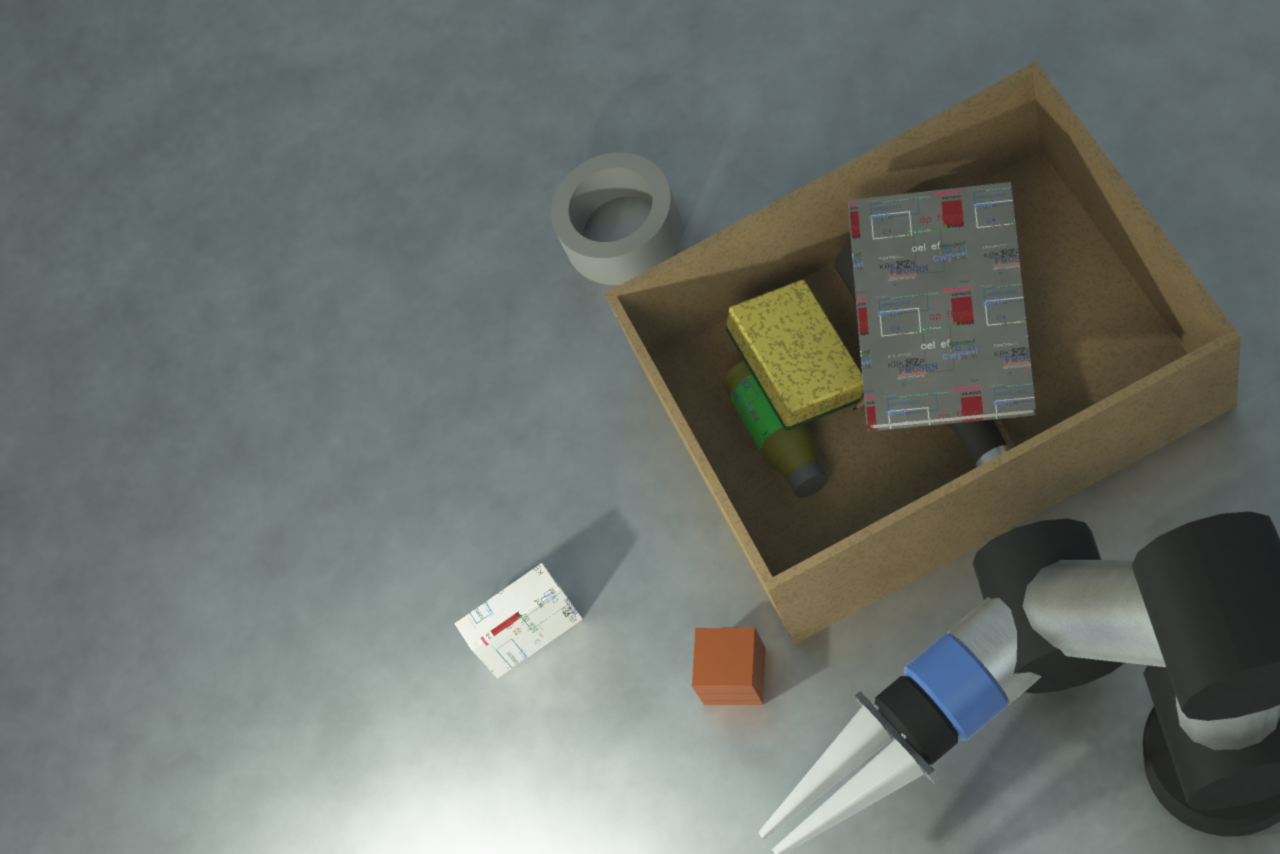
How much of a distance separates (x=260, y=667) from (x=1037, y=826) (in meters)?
0.657

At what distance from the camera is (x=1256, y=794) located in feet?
4.722

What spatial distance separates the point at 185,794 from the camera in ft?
5.598

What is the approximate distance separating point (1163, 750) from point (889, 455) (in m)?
0.334

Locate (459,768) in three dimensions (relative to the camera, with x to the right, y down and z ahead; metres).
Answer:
(-0.145, 0.275, 1.660)

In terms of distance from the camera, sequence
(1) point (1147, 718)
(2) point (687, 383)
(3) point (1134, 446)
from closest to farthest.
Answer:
(1) point (1147, 718) < (3) point (1134, 446) < (2) point (687, 383)

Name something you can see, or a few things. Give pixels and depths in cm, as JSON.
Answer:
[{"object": "block", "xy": [728, 666], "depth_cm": 159.4}, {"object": "book", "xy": [940, 307], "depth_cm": 162.2}]

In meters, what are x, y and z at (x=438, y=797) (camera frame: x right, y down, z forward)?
(-0.162, 0.297, 1.653)

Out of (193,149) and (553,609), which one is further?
(193,149)

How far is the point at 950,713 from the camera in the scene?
57.59 inches

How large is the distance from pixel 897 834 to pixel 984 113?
58.9cm

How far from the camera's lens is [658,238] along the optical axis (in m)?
1.788

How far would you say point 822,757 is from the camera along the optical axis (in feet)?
4.916

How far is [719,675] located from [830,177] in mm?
415

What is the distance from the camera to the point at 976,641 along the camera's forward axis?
4.832ft

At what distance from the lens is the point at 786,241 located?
1.721m

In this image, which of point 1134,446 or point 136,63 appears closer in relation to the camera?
point 1134,446

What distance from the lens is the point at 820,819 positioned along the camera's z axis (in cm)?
147.1
